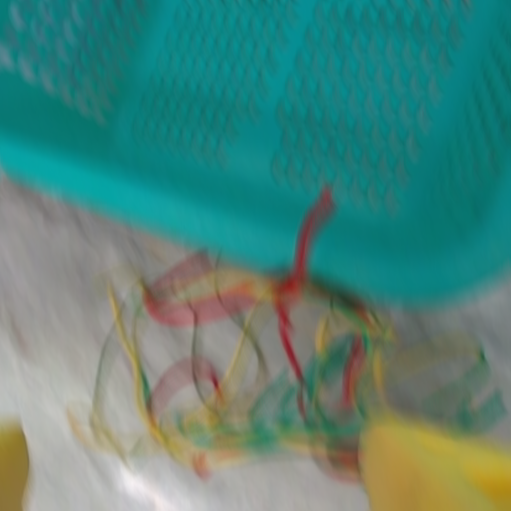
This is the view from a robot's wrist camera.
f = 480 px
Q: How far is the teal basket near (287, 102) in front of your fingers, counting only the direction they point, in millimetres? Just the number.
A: 216
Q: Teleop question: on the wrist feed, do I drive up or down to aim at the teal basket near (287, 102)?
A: up
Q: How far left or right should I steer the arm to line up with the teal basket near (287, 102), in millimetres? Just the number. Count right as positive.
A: +55
